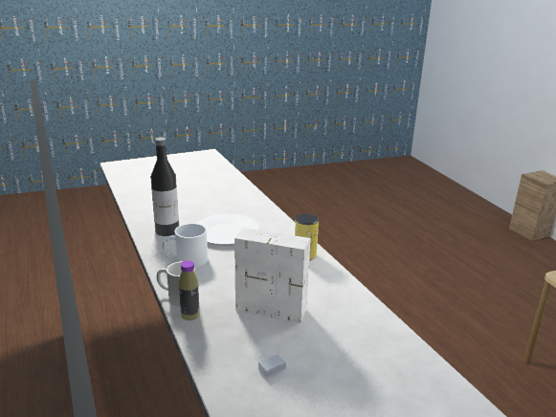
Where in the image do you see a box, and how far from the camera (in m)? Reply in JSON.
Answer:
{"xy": [272, 274], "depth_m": 1.173}

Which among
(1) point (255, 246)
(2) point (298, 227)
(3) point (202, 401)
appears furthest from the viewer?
(2) point (298, 227)

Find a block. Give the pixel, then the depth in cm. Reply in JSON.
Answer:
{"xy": [272, 365], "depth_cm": 104.9}

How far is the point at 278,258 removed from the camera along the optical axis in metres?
1.15

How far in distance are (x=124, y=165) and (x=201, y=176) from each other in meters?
0.35

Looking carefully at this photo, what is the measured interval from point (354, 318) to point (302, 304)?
134 millimetres

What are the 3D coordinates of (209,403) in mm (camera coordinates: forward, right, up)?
(979, -131, -371)

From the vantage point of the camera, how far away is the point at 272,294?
1.20 m

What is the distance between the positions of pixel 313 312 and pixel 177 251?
1.390 feet

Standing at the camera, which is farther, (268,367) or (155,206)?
(155,206)

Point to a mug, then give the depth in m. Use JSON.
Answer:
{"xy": [189, 245], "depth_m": 1.390}

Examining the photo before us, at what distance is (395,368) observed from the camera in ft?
3.53

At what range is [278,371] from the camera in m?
1.06

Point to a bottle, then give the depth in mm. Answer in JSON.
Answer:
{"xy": [164, 192], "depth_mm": 1520}

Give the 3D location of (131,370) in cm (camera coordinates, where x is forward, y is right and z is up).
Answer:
(220.9, -63.0, -69.8)

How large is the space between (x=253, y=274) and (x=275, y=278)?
0.05m

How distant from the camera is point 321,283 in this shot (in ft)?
4.47

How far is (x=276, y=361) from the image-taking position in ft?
3.48

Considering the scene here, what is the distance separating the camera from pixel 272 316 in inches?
48.12

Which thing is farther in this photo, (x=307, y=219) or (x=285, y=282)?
(x=307, y=219)

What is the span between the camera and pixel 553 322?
8.466 feet
